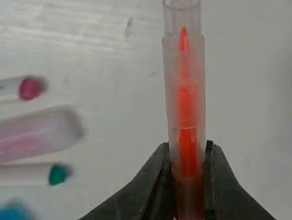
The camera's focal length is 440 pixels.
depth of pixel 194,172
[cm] 12.9 cm
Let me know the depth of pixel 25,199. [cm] 31.4 cm
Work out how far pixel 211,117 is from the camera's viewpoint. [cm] 24.5 cm
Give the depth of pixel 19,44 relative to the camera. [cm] 25.3 cm
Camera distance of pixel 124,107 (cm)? 25.7 cm
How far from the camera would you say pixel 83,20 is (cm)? 23.6 cm
